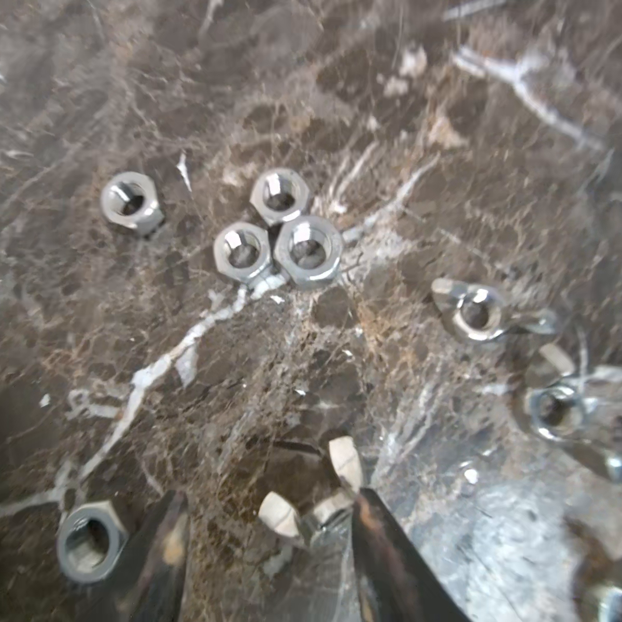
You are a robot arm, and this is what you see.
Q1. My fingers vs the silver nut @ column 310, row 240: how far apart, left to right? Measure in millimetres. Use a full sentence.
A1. Centering the tool tip on the silver nut @ column 310, row 240 calls for a sideways translation of 16 mm right.

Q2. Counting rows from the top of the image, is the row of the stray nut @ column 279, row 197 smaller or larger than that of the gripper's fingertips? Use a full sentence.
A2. The row number is smaller for the stray nut @ column 279, row 197.

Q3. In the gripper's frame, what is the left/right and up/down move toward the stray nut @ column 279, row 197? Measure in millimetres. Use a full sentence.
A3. The alignment correction needed for the stray nut @ column 279, row 197 in gripper coordinates is 4 mm right and 61 mm up.

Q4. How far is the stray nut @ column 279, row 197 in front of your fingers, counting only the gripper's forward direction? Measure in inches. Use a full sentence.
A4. Along where the gripper points, the separation between its tips and the stray nut @ column 279, row 197 is 3.3 in.

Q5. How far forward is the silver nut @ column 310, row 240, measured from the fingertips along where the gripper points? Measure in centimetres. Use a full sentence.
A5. Looking down the gripper's axis, the fingertips are behind the silver nut @ column 310, row 240 by 7.4 cm.

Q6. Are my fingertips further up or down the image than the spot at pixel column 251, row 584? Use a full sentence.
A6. In the image, the fingertips appear further up.

